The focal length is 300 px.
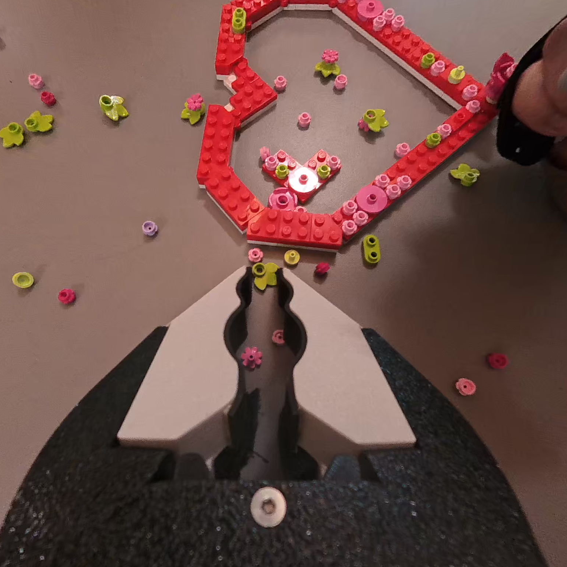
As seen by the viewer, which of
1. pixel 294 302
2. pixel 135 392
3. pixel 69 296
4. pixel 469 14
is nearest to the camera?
pixel 135 392

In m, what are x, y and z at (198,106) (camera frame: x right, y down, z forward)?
(-0.049, -0.101, 0.175)

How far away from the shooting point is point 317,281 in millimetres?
156

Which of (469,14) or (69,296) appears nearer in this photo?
(69,296)

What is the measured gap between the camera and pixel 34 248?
5.95 inches

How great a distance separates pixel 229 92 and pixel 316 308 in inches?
6.24

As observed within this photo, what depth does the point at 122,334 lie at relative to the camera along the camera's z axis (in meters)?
0.141

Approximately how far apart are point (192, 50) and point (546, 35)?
0.604ft

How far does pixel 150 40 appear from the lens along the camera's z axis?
0.652 feet

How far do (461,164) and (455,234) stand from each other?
0.142ft

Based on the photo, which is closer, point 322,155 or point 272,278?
point 272,278

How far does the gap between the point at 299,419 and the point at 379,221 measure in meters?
0.128

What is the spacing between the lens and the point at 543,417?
14.2cm

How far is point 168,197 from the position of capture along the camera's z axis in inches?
6.51

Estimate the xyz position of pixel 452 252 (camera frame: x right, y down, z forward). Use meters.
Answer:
(0.089, -0.016, 0.165)

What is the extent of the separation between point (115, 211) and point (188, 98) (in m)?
0.079

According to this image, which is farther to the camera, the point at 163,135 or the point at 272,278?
the point at 163,135

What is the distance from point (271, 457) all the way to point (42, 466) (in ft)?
0.315

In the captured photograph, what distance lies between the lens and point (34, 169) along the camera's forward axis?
0.165m

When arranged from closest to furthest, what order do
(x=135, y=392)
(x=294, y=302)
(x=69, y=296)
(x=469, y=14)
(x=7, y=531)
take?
(x=7, y=531) < (x=135, y=392) < (x=294, y=302) < (x=69, y=296) < (x=469, y=14)

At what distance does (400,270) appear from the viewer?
0.161 m

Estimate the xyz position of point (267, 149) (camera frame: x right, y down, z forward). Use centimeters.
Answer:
(-0.9, -7.4, 17.1)

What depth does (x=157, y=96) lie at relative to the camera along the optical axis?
18.6cm
